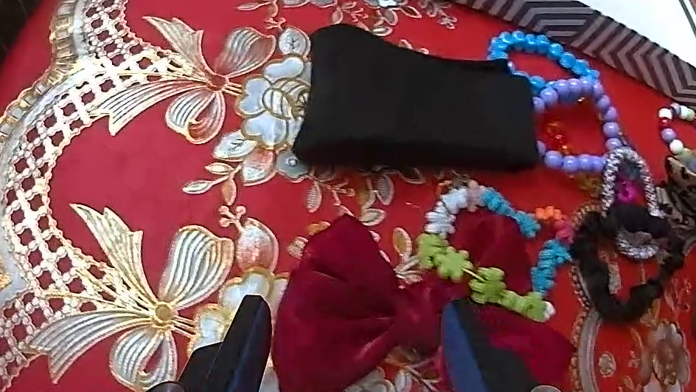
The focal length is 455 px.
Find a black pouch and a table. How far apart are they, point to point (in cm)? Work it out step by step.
Black pouch: at (412, 112), depth: about 17.4 cm
Table: at (81, 178), depth: about 16.2 cm
Gap across the image: about 13.7 cm
Depth gap = 17.4 - 16.2 = 1.2 cm
Total distance = sqrt(gap across the image^2 + depth gap^2) = sqrt(13.7^2 + 1.2^2) = 13.8 cm
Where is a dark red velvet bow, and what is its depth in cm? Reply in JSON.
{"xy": [354, 310], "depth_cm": 15.0}
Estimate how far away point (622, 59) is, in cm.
25.0
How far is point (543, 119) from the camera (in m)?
0.221
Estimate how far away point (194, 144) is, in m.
0.179
